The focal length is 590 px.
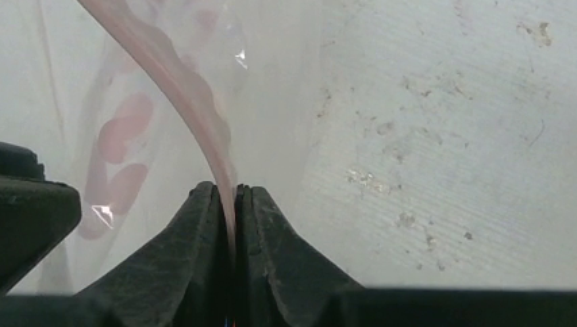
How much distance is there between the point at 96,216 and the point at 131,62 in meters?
0.109

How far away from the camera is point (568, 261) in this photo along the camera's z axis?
12.64 inches

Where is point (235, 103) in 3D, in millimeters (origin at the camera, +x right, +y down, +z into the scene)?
(-34, -39, 374)

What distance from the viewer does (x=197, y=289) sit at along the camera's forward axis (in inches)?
3.47

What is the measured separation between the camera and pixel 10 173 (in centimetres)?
14.7

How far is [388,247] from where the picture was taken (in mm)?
340

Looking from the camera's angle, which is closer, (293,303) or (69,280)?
(293,303)

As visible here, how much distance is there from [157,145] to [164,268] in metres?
0.300

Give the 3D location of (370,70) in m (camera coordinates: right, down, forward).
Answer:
(0.050, -0.058, 0.367)

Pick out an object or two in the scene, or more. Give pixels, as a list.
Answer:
- strip (119,30)

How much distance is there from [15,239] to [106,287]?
6.4 centimetres

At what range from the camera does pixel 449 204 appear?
33.9 cm

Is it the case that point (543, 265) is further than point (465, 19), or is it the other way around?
point (465, 19)

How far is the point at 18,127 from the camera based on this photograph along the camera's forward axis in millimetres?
410

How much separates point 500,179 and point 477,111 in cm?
4.1

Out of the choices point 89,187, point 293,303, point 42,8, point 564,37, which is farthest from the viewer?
point 42,8

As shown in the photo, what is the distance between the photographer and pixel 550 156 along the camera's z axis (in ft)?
1.098

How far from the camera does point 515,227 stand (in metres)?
0.330
